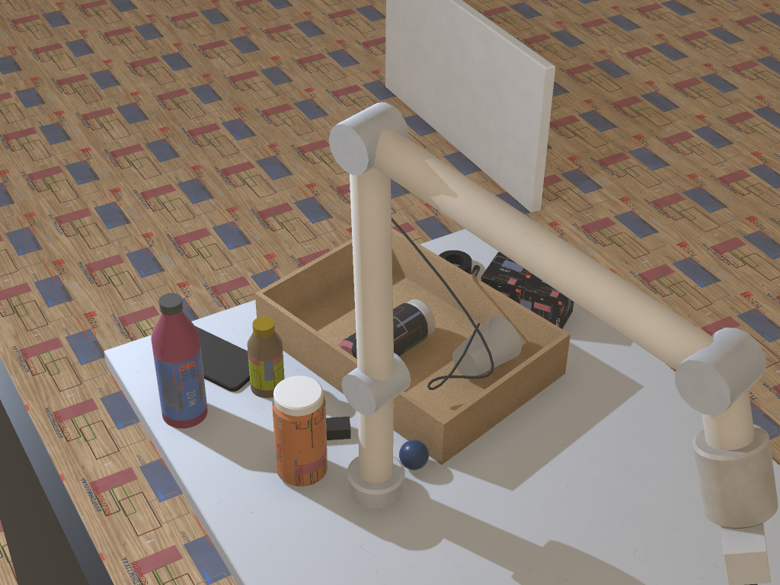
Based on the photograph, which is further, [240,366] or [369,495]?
[240,366]

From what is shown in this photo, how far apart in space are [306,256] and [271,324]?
1652 millimetres

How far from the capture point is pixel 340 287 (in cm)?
194.4

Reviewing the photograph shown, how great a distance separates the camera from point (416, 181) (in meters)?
1.25

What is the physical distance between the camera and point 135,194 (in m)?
3.56

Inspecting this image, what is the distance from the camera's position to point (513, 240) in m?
1.20

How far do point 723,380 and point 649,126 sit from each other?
9.552 feet

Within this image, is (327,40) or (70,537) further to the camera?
(327,40)

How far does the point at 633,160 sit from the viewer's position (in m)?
3.73

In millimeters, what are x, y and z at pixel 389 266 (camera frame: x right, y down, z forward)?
(0, -29, 1382)

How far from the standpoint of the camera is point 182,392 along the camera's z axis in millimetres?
1660

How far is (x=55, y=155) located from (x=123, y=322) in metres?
0.85

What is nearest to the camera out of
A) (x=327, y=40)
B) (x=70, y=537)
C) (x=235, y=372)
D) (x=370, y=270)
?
(x=70, y=537)

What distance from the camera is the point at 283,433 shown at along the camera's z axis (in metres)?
1.56

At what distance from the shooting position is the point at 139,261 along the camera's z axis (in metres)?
3.31

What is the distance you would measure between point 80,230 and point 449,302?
1.79 meters

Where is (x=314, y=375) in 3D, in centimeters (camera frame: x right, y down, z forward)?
(-10.9, 12.0, 178.7)
